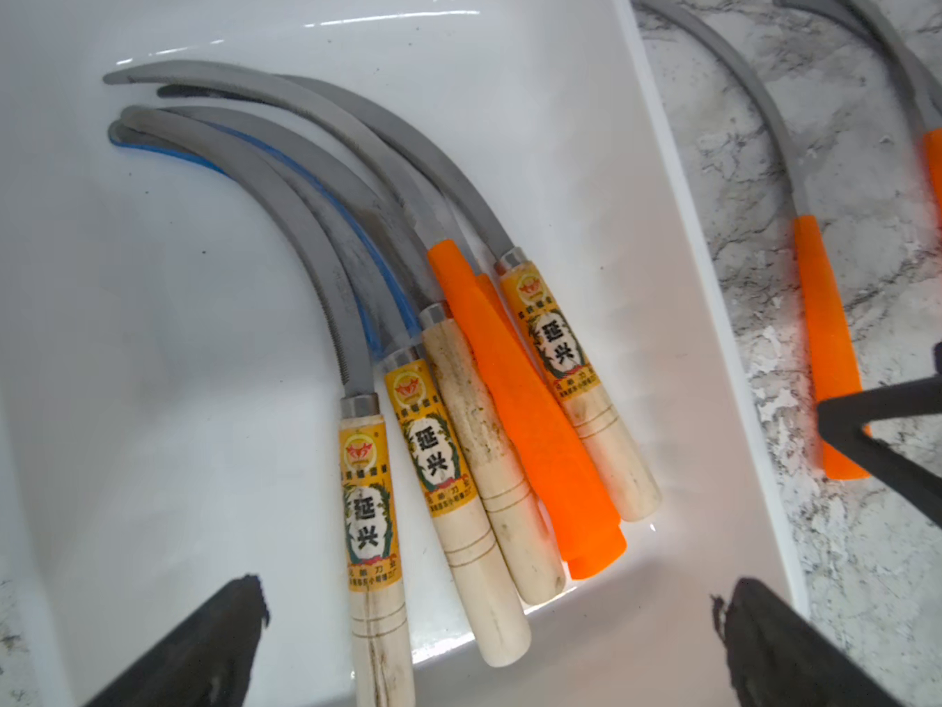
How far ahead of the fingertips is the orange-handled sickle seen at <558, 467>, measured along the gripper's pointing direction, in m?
0.095 metres.

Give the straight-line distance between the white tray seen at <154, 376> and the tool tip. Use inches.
7.3 inches.

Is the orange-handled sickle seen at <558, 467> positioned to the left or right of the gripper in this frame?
Right.

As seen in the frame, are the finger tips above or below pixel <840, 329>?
Below.

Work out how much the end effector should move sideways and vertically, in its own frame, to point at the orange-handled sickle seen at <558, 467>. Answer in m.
Right: 0.033 metres / down: 0.053 metres.

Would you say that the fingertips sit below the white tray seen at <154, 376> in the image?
Yes.

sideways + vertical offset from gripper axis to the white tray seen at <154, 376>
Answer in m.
Left: 0.145 metres / down: 0.022 metres.

